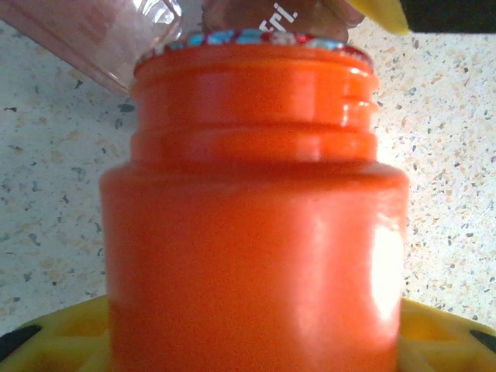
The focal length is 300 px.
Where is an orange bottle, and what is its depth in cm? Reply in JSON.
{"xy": [256, 232], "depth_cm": 4.2}
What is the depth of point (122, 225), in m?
0.048
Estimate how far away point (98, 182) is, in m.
0.103
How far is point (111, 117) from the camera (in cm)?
10.1
